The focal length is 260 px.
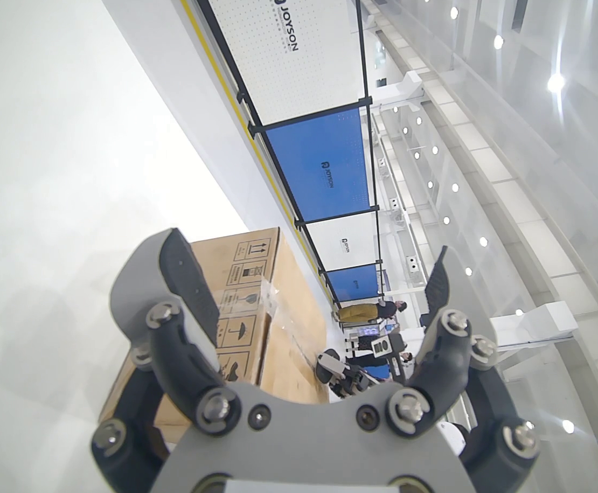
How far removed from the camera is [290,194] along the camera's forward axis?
3.13 m

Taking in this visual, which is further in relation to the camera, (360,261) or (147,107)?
(360,261)

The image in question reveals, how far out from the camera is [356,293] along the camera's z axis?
523.8 cm

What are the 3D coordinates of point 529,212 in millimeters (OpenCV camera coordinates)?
(6759, -996, 6868)

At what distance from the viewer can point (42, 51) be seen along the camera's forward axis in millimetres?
239

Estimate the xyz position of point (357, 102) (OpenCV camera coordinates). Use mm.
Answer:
(522, -1299, 2212)

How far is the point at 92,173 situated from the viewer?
0.937 feet

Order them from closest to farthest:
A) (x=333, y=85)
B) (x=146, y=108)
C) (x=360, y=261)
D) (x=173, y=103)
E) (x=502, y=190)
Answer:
(x=146, y=108)
(x=173, y=103)
(x=333, y=85)
(x=360, y=261)
(x=502, y=190)

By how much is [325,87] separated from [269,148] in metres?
0.81

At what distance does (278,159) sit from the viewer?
2716mm

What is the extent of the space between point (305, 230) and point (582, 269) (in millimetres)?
7482

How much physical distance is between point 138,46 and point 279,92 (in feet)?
4.13

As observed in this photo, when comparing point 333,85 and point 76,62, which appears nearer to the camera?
point 76,62

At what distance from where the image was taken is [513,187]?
287.80 inches

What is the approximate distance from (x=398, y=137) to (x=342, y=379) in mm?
12126

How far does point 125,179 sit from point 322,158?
8.411ft

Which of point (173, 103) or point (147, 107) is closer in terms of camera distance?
point (147, 107)

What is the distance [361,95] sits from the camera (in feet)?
7.15

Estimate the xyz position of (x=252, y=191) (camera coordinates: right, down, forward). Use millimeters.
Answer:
(-403, -483, 2257)

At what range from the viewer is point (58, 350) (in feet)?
0.76

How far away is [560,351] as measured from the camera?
5.79 metres

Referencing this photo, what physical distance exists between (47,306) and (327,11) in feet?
7.49

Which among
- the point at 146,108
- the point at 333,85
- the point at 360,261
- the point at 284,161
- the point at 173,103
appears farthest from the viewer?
the point at 360,261
